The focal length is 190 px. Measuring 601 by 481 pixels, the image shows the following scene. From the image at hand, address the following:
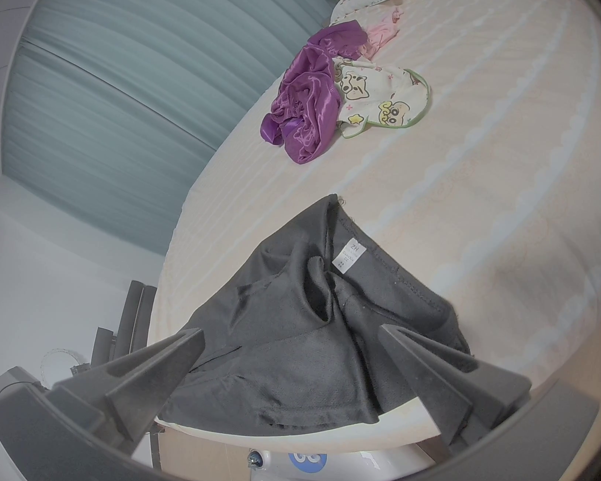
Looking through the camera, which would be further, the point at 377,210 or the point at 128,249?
the point at 128,249

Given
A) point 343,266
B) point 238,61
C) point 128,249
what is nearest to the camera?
point 343,266

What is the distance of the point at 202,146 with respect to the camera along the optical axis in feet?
4.65

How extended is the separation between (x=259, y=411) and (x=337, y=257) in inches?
6.55

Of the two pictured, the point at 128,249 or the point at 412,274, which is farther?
the point at 128,249

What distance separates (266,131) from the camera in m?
0.38

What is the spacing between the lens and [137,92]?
0.91 meters

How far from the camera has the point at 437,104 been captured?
0.548 feet

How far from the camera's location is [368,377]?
11.3 centimetres

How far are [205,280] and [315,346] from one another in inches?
13.29

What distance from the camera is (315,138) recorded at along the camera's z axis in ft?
0.87

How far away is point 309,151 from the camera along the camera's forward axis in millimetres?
282

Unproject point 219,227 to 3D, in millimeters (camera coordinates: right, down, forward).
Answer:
(-205, -33, 459)

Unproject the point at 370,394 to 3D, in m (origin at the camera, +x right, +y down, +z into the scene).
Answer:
(0.049, 0.104, 0.106)

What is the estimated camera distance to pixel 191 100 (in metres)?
1.12

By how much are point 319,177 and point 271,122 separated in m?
0.22

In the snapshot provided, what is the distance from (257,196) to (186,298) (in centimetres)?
32.8

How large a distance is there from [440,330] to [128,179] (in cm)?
224.2

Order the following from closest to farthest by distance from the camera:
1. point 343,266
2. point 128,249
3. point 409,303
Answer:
point 409,303, point 343,266, point 128,249

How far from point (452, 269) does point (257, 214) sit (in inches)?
11.85

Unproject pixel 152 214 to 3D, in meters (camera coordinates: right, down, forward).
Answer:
(-1.618, -0.275, 1.726)

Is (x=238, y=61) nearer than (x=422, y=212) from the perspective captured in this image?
No

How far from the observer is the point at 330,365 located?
0.13 metres
